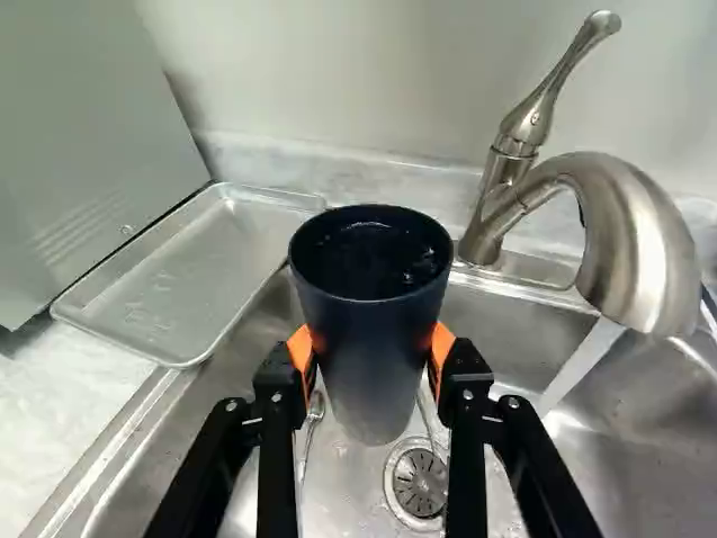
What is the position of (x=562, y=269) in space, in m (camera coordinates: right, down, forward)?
(0.289, 0.001, 0.365)

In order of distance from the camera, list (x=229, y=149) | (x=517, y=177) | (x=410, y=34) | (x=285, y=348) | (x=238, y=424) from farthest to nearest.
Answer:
1. (x=229, y=149)
2. (x=410, y=34)
3. (x=517, y=177)
4. (x=285, y=348)
5. (x=238, y=424)

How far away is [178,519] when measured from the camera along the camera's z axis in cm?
7.8

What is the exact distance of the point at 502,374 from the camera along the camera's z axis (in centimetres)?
42.4

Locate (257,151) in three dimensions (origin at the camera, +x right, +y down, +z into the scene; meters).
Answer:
(-0.178, -0.206, 0.488)

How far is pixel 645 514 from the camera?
10.77 inches

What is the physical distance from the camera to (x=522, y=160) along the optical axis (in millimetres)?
265

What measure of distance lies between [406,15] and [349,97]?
0.118 metres

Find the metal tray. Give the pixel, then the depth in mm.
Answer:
[184,286], 374 mm

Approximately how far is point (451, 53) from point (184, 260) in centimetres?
45.8

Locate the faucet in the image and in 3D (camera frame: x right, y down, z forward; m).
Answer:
(641, 229), at (0.136, -0.019, 0.121)

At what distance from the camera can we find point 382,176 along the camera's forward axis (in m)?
0.436

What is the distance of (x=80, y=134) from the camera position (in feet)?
1.057

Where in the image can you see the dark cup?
(370, 347)

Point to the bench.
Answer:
(56, 411)

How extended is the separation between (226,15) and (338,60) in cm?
16.8

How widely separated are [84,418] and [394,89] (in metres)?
0.518

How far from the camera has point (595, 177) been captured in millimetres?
148

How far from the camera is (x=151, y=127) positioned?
399 millimetres

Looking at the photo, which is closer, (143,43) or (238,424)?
(238,424)
